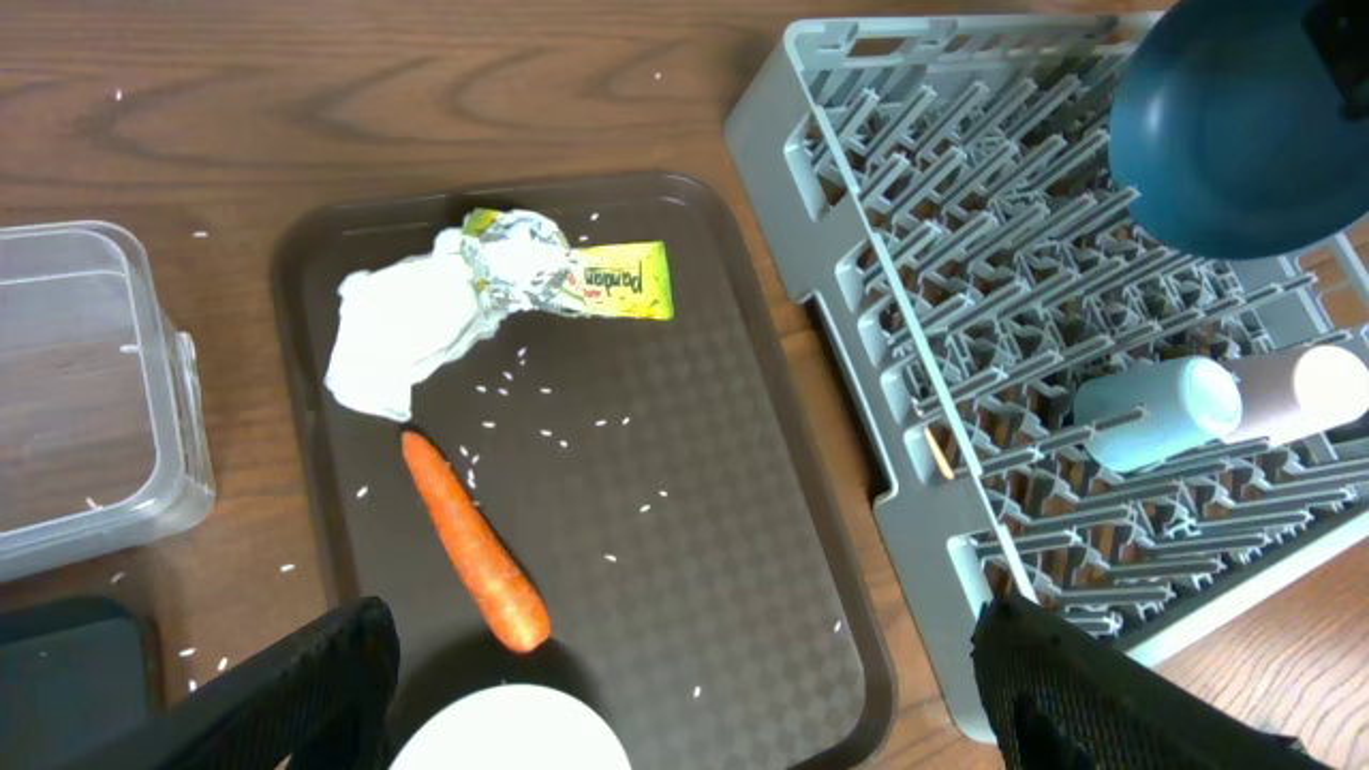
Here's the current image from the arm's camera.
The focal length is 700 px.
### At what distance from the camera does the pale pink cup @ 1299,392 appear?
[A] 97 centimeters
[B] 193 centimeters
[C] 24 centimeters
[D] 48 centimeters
D

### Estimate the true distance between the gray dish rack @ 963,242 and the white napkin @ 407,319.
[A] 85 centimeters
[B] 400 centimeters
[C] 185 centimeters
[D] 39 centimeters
D

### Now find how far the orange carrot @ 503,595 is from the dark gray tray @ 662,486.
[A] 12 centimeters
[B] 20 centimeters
A

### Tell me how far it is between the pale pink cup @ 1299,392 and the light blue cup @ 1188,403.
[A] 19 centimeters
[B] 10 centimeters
B

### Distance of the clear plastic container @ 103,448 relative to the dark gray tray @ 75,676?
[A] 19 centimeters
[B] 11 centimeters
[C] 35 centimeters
B

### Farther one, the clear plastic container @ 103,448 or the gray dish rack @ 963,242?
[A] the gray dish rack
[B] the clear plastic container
A

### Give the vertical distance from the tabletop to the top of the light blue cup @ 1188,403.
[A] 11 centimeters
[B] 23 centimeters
A

